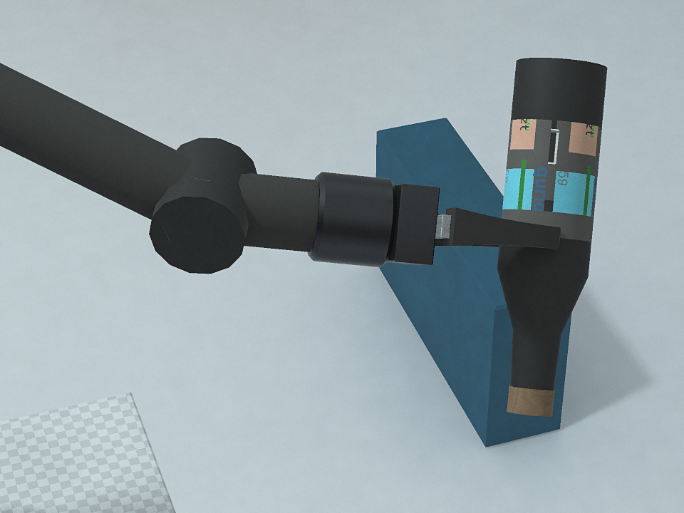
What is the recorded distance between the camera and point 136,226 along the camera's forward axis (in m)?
2.915

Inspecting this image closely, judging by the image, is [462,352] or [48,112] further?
[462,352]

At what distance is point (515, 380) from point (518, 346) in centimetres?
2.2

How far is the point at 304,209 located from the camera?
1.090 m

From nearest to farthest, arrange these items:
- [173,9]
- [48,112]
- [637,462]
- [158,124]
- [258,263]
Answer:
[48,112], [637,462], [258,263], [158,124], [173,9]

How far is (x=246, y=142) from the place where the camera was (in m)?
3.117

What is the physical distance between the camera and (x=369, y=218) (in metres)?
1.090

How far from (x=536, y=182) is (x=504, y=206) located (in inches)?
1.28

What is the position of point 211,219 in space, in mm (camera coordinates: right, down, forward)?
(-81, -23, 1068)

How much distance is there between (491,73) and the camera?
3.306 metres

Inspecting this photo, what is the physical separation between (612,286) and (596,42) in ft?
2.560

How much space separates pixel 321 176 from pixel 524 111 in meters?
0.139

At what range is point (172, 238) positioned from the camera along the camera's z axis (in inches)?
42.50

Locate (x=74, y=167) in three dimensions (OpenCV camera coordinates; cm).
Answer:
(-16.7, -5.6, 107.5)

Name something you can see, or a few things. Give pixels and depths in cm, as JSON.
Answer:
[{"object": "bottle", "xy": [551, 199], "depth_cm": 110.8}]

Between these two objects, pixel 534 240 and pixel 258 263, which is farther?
pixel 258 263

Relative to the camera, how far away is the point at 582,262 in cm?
111.8

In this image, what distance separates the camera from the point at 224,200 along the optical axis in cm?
106.4
